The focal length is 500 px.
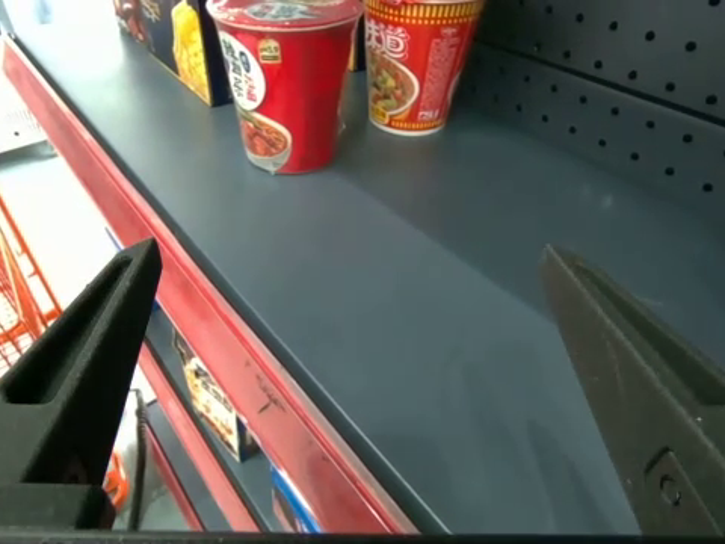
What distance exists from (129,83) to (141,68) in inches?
1.42

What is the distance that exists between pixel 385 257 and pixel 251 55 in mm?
159

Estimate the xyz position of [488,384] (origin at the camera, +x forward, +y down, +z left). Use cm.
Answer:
(25.4, 5.6, -6.2)

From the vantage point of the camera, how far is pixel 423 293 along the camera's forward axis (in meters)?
0.295

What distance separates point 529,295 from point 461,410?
0.093 meters

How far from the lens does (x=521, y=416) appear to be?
0.799 ft

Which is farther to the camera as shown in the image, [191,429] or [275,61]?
[191,429]

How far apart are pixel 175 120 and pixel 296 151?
14.0 cm

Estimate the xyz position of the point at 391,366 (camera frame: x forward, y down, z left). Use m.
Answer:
(0.258, 0.048, -0.015)

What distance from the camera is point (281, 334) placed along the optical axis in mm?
268

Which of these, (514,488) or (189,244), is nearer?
(514,488)

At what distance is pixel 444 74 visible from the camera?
0.411 metres

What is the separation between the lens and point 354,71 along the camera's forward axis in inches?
20.06

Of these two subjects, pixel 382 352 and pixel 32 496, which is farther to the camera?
pixel 382 352

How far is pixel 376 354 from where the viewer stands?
26.3 centimetres

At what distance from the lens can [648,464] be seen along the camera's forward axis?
3.48 inches

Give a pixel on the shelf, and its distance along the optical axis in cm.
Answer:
(443, 333), 27.6 cm

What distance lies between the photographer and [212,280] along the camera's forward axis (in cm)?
30.5
